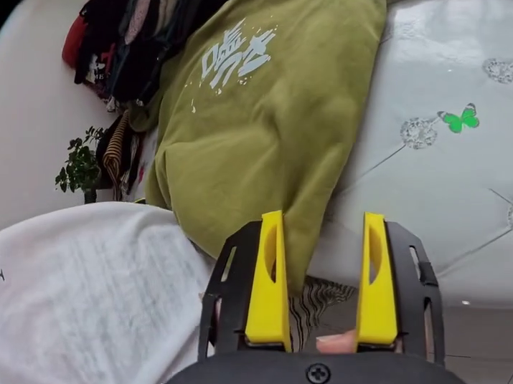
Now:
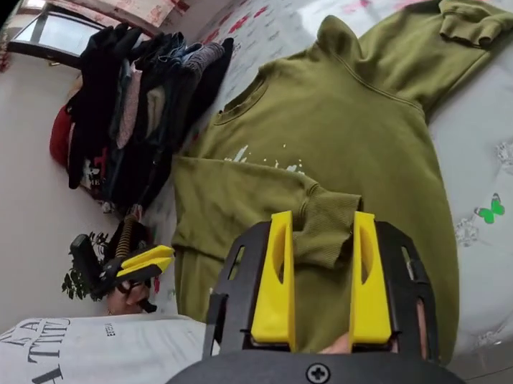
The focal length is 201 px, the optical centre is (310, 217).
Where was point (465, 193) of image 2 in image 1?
[432, 92]
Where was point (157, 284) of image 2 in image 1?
[141, 176]
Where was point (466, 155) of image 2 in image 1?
[445, 58]
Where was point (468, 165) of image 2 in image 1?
[445, 67]
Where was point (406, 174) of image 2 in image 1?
[361, 54]
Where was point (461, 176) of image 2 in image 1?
[433, 76]
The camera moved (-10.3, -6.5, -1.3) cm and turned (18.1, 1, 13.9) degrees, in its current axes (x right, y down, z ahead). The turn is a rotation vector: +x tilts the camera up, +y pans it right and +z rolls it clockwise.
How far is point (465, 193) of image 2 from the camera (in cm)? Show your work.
Same point in image 1: (432, 92)
Lens distortion: too large to triangulate
Estimated depth ≈ 21.2 cm
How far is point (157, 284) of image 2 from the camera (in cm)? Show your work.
Same point in image 1: (141, 176)
Lens distortion: too large to triangulate
Estimated depth ≈ 69.0 cm
